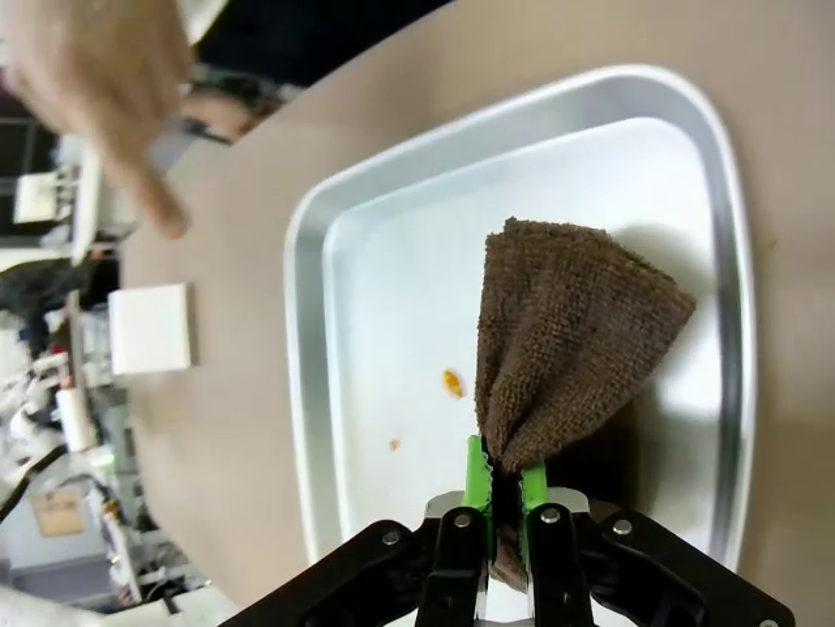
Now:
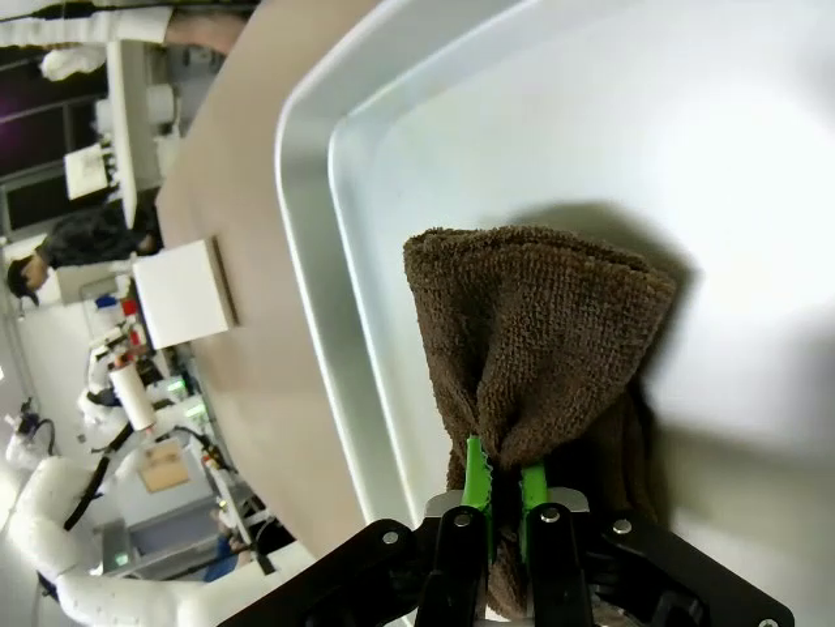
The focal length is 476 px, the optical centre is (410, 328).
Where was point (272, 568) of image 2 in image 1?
[176, 610]
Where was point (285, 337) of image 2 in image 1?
[248, 377]
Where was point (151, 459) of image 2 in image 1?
[50, 502]
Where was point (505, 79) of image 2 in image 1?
[468, 205]
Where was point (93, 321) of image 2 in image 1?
[11, 353]
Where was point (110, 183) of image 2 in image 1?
[57, 216]
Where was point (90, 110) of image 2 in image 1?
[55, 139]
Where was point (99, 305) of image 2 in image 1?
[22, 336]
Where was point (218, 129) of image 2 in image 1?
[220, 193]
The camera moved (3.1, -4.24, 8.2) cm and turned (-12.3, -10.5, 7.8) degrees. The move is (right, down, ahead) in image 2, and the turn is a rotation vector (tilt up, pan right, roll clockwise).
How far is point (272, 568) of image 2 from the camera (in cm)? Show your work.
Same point in image 1: (176, 610)
Lens distortion: too large to triangulate
Depth ≈ 79.0 cm
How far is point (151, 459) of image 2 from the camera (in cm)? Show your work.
Same point in image 1: (50, 502)
Lens distortion: too large to triangulate
Depth ≈ 273.0 cm
